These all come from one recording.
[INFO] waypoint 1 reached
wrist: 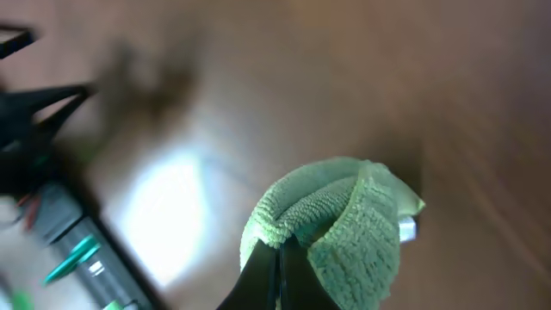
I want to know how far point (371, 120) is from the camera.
14.0 inches

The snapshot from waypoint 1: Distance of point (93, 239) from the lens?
14.5 inches

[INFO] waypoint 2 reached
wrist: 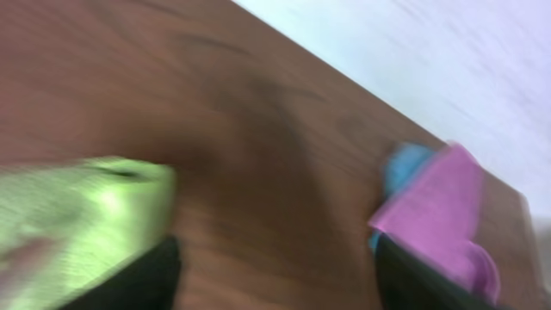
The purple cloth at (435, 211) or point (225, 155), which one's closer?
point (225, 155)

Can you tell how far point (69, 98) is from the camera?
9.3 inches

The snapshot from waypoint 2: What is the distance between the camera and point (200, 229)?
10.3 inches

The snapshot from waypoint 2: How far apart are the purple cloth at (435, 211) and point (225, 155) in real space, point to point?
11.0 inches

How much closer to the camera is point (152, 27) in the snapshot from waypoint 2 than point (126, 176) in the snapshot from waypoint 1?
3.6 inches

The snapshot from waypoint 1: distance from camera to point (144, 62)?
15.4 inches

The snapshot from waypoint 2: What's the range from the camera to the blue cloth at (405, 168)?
15.7 inches

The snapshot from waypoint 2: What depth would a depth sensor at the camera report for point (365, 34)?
15.4 inches

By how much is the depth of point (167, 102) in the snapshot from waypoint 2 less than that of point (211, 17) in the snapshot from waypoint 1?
4.0 inches

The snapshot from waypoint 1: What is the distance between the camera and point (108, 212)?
15.3 inches

